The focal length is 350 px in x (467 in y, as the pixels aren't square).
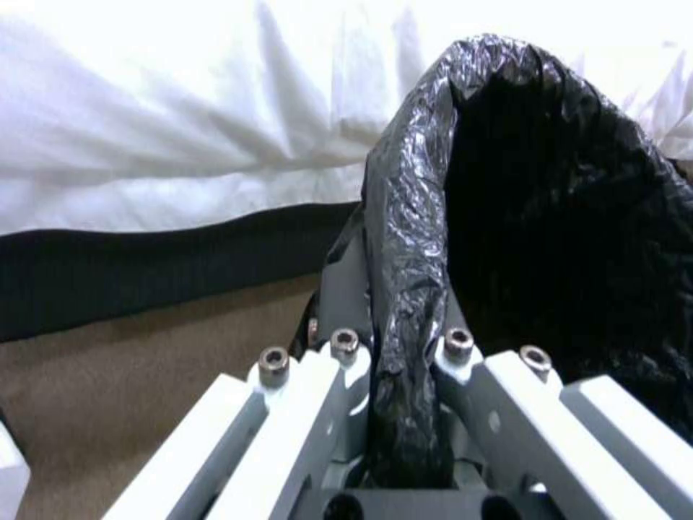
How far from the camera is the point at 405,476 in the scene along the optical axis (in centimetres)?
8.6

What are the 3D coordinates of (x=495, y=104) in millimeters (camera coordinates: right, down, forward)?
(67, -50, 157)

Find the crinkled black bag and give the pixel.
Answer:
(403,238)

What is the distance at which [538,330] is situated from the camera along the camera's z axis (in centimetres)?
24.0

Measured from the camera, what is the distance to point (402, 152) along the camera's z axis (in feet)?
0.35

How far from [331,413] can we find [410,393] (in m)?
0.02

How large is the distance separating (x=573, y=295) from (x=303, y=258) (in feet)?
0.89

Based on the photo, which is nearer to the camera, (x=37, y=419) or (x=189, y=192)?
(x=189, y=192)

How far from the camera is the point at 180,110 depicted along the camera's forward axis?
19.2cm

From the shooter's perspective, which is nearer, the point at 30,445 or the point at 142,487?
the point at 142,487

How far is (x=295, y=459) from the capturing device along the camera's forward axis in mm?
64

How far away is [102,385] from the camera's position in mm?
480

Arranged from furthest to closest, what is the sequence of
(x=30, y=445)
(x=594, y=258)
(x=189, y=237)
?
(x=30, y=445) → (x=189, y=237) → (x=594, y=258)

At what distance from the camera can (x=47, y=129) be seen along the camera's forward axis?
6.52 inches

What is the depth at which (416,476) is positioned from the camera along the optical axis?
8.5 centimetres

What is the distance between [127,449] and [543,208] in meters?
0.51

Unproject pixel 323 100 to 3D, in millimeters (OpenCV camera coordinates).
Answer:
(-15, -78, 236)

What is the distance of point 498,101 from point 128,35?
6.69 inches
